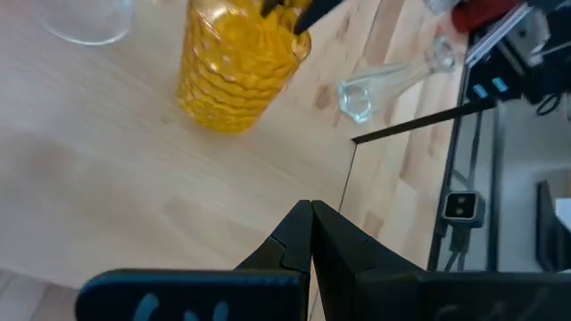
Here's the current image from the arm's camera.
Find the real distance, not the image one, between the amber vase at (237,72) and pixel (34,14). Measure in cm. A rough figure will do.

About 14 centimetres, straight-line.

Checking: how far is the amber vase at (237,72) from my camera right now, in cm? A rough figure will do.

Close to 15 centimetres.

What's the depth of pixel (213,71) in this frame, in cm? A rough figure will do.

Depth: 16 centimetres.

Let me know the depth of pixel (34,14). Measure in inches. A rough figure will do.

The camera is 7 inches from pixel (34,14).

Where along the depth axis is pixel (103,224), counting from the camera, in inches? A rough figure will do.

7 inches or so.

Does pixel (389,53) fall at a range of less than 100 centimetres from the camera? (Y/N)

Y

